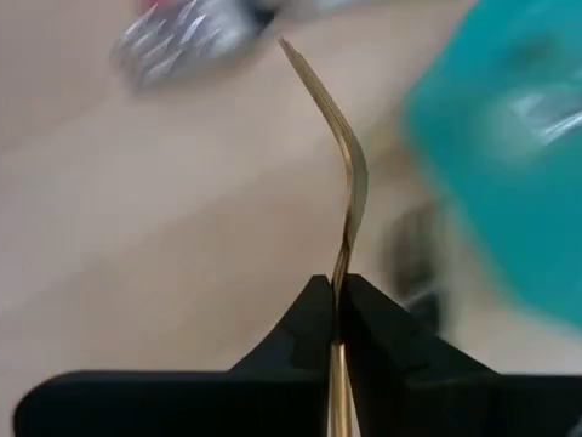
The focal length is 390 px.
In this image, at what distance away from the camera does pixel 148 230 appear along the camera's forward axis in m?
0.141

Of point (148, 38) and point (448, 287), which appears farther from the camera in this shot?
point (448, 287)

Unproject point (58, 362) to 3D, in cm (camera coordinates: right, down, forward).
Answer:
(-8.0, 4.9, 13.5)

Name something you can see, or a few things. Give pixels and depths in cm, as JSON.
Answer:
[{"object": "gold fork", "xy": [358, 182], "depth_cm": 15.7}]

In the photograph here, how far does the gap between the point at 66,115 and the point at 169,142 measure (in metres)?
0.035

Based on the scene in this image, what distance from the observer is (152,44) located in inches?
5.54

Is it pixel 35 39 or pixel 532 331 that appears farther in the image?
pixel 532 331

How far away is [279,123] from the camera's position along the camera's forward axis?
0.498 ft

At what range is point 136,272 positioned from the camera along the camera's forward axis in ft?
0.459

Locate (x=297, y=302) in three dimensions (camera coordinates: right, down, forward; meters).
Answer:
(0.001, 0.018, 0.086)

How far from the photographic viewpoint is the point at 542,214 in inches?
6.79

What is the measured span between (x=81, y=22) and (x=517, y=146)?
18.0 cm

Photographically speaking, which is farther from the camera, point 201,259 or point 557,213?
point 557,213

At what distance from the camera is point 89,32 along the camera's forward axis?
13.9 cm

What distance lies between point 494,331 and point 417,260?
0.160 feet

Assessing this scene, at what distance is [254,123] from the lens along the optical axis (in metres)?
0.150

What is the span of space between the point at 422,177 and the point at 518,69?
0.221 ft

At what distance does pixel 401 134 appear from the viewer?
6.37 inches
